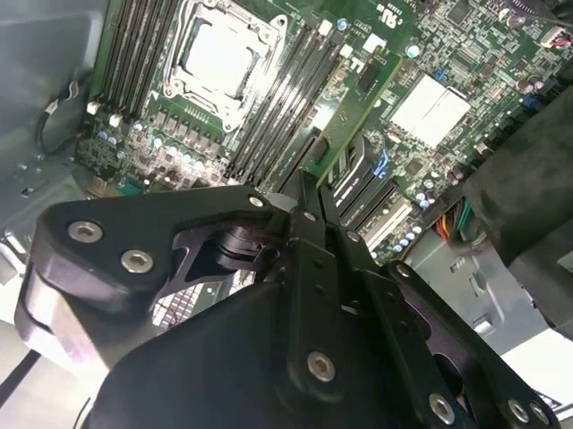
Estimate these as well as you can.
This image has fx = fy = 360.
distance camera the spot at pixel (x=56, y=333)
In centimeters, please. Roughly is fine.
It's about 7 cm away.

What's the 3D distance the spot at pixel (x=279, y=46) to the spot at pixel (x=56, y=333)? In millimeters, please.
Estimated: 247 mm.

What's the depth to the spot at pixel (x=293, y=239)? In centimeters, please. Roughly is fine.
It's roughly 11 cm from the lens.

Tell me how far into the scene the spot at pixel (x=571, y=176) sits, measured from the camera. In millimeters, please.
Estimated at 197 mm.

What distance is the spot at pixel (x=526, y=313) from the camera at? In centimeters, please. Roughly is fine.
About 21 cm from the camera.

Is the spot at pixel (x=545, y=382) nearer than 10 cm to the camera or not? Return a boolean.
false

